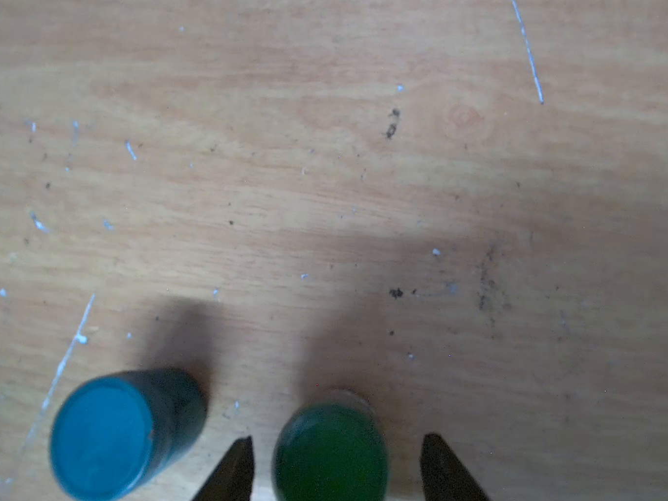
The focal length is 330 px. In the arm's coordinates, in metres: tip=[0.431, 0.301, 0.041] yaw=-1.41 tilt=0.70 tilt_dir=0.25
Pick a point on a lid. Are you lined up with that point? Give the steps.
Lid: pixel (103, 427)
Where the gripper would land if lowered straight down: (331, 454)
Gap right in the image ~ -0.065 m
Gap up in the image ~ 0.007 m
Image right, in the arm's axes = (cos(yaw), sin(yaw)) = (cos(-1.41), sin(-1.41)) = (0.160, -0.987)
Image up, in the arm's axes = (-sin(yaw), cos(yaw)) = (0.987, 0.160)
Move = gap right * image right + gap up * image up = -0.065 * (0.160, -0.987) + 0.007 * (0.987, 0.160) = (-0.003, 0.065) m
Goal = tip + move = (0.431, 0.301) + (-0.003, 0.065) = (0.428, 0.366) m
Length of the move = sqrt((-0.003)**2 + 0.065**2) = 0.065 m
Lined up (within 0.02 m)? 0.065 >= 0.02, so no
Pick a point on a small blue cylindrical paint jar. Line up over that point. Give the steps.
Small blue cylindrical paint jar: pixel (132, 419)
Where the gripper would land if lowered straight down: (331, 454)
Gap right in the image ~ -0.056 m
Gap up in the image ~ 0.009 m
Image right, in the arm's axes = (cos(yaw), sin(yaw)) = (cos(-1.41), sin(-1.41)) = (0.160, -0.987)
Image up, in the arm's axes = (-sin(yaw), cos(yaw)) = (0.987, 0.160)
Move = gap right * image right + gap up * image up = -0.056 * (0.160, -0.987) + 0.009 * (0.987, 0.160) = (0.000, 0.057) m
Goal = tip + move = (0.431, 0.301) + (0.000, 0.057) = (0.431, 0.358) m
Length of the move = sqrt(0.000**2 + 0.057**2) = 0.057 m
Lined up before the move (within 0.02 m)? 0.057 >= 0.02, so no
